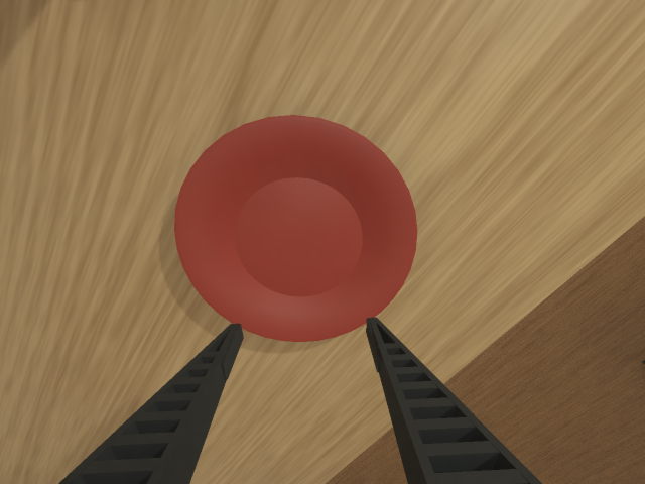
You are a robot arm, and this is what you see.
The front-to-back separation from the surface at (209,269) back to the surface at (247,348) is 2.0 inches.
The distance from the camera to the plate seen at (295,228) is 8.0 inches.
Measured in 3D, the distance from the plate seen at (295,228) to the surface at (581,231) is 10.1 inches.
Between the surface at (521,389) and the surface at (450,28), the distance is 75.0 inches.
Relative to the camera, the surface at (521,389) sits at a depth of 53.9 inches.
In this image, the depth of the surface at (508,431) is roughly 59.4 inches.
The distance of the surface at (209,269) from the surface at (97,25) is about 7.1 inches.
